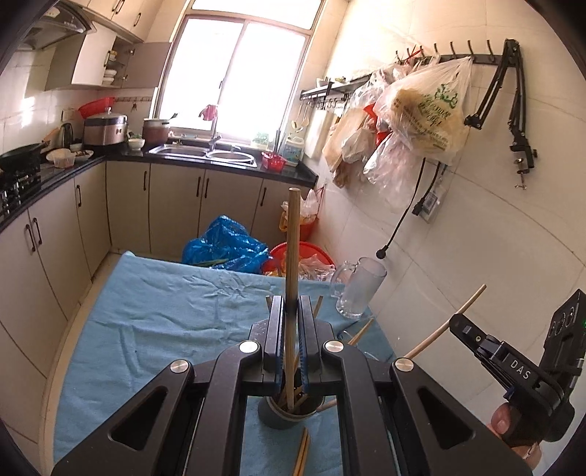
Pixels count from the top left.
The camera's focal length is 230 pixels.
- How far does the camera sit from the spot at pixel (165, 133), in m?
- It's roughly 1.366 m from the lens.
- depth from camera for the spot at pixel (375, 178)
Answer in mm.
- Around 662 mm.
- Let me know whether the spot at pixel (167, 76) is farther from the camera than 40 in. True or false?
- true
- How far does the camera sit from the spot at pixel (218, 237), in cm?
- Somewhere near 91.4 cm.
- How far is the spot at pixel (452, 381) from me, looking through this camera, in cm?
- Depth: 39.6 cm.
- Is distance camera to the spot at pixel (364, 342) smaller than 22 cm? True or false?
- false
